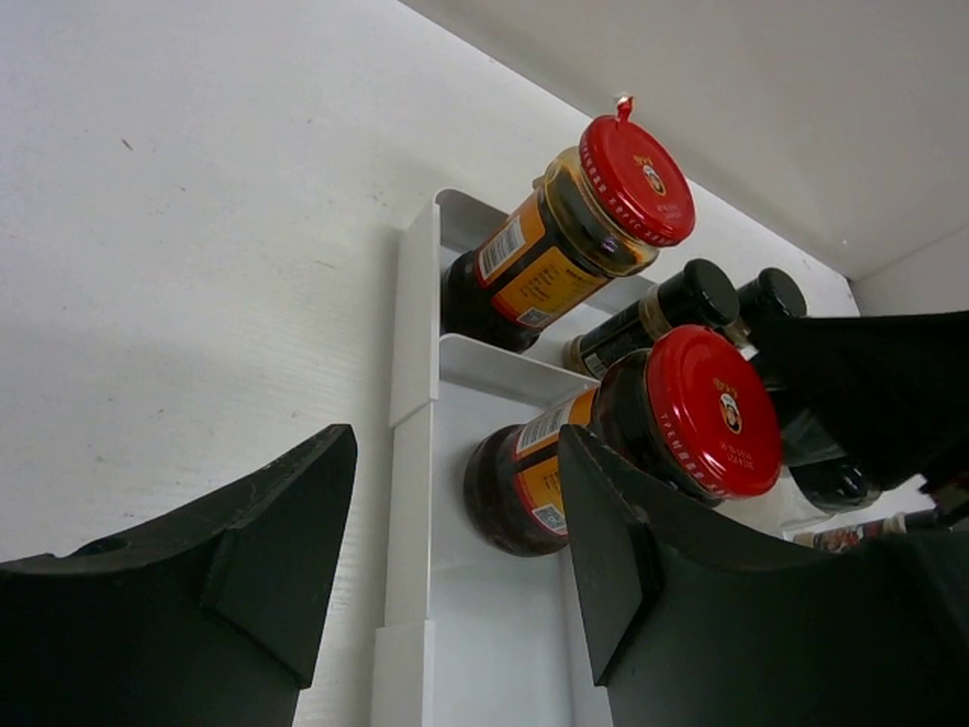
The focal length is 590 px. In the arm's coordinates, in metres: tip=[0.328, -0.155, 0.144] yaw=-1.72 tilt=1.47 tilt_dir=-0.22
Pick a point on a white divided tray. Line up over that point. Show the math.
White divided tray: at (479, 642)
Going straight down, the gripper lands at: (283, 552)
Error right in the image ~ 0.094 m
Error up in the image ~ -0.027 m
Image right, in the arm's axes = (cos(yaw), sin(yaw)) = (cos(-1.72), sin(-1.72)) = (-0.149, -0.989)
Image up, in the arm's axes = (-sin(yaw), cos(yaw)) = (0.989, -0.149)
Move = error right * image right + error up * image up = 0.094 * (-0.149, -0.989) + (-0.027) * (0.989, -0.149) = (-0.041, -0.089) m
Goal = tip + move = (0.328, -0.155) + (-0.041, -0.089) = (0.287, -0.244) m
Length of the move = sqrt((-0.041)**2 + (-0.089)**2) = 0.098 m
Lined up before the move (within 0.02 m)? 0.098 >= 0.02, so no
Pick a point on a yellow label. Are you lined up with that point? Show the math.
Yellow label: at (553, 283)
Going straight down, the gripper lands at: (283, 552)
Error right in the image ~ 0.081 m
Error up in the image ~ 0.120 m
Image right, in the arm's axes = (cos(yaw), sin(yaw)) = (cos(-1.72), sin(-1.72)) = (-0.149, -0.989)
Image up, in the arm's axes = (-sin(yaw), cos(yaw)) = (0.989, -0.149)
Move = error right * image right + error up * image up = 0.081 * (-0.149, -0.989) + 0.120 * (0.989, -0.149) = (0.107, -0.098) m
Goal = tip + move = (0.328, -0.155) + (0.107, -0.098) = (0.435, -0.253) m
Length of the move = sqrt(0.107**2 + (-0.098)**2) = 0.145 m
Lined up (within 0.02 m)? 0.145 >= 0.02, so no
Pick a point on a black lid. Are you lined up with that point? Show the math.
Black lid: at (698, 294)
Going straight down, the gripper lands at: (283, 552)
Error right in the image ~ 0.159 m
Error up in the image ~ 0.132 m
Image right, in the arm's axes = (cos(yaw), sin(yaw)) = (cos(-1.72), sin(-1.72)) = (-0.149, -0.989)
Image up, in the arm's axes = (-sin(yaw), cos(yaw)) = (0.989, -0.149)
Move = error right * image right + error up * image up = 0.159 * (-0.149, -0.989) + 0.132 * (0.989, -0.149) = (0.107, -0.177) m
Goal = tip + move = (0.328, -0.155) + (0.107, -0.177) = (0.435, -0.332) m
Length of the move = sqrt(0.107**2 + (-0.177)**2) = 0.207 m
Lined up (within 0.02 m)? 0.207 >= 0.02, so no
